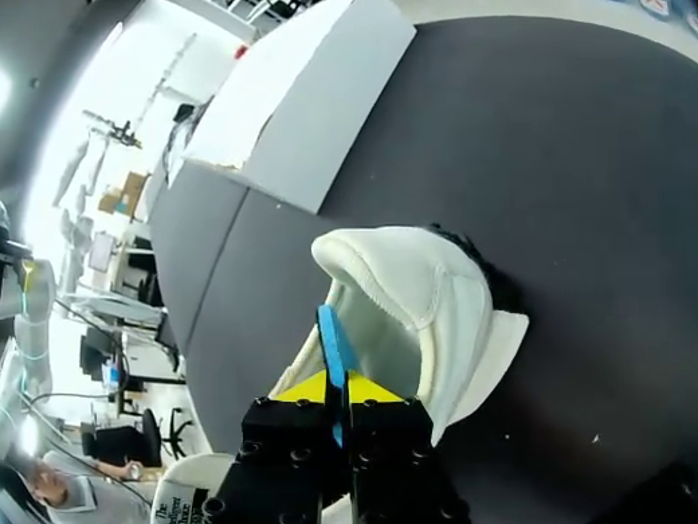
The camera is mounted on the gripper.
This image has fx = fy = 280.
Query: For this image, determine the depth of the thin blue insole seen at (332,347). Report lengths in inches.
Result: ~4.4 inches
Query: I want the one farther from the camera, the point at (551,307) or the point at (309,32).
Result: the point at (309,32)
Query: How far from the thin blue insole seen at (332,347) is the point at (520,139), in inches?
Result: ~7.8 inches
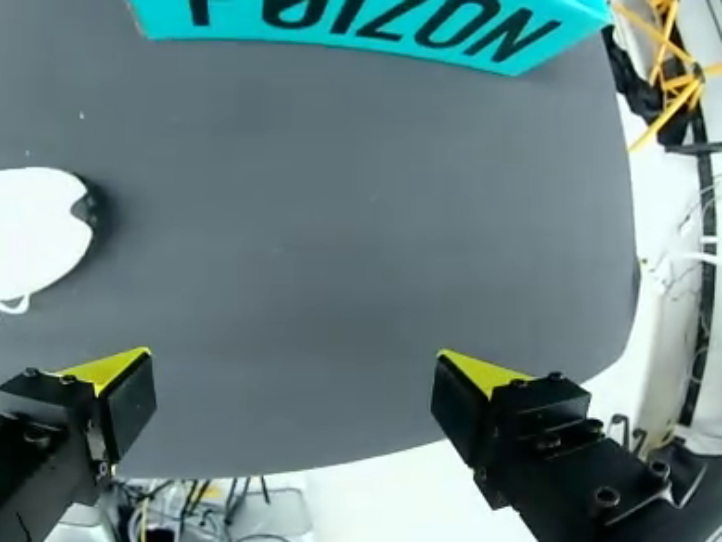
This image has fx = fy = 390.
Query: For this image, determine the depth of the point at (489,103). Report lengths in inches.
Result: ~15.0 inches
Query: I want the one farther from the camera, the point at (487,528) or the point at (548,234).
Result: the point at (487,528)
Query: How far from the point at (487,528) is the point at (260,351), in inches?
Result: ~70.2 inches
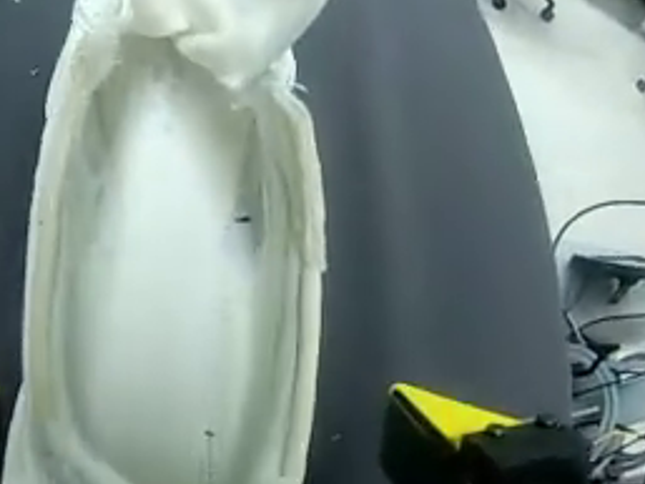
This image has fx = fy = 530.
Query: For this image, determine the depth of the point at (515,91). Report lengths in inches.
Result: ~70.3 inches
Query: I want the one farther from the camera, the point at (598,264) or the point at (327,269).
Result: the point at (598,264)
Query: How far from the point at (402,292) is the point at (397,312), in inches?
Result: ~0.4 inches
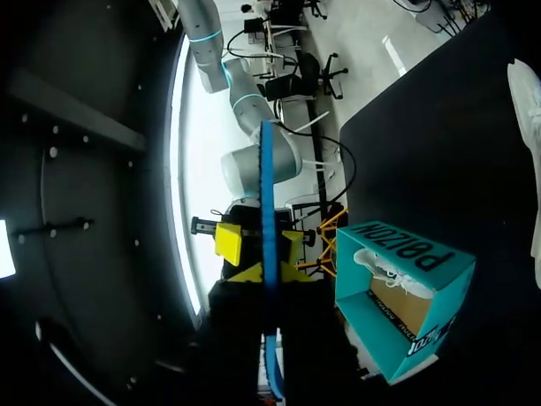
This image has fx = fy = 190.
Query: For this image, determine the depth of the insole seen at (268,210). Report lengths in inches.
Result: ~3.8 inches
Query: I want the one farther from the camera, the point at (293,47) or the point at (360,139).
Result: the point at (293,47)
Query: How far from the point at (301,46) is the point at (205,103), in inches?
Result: ~91.3 inches
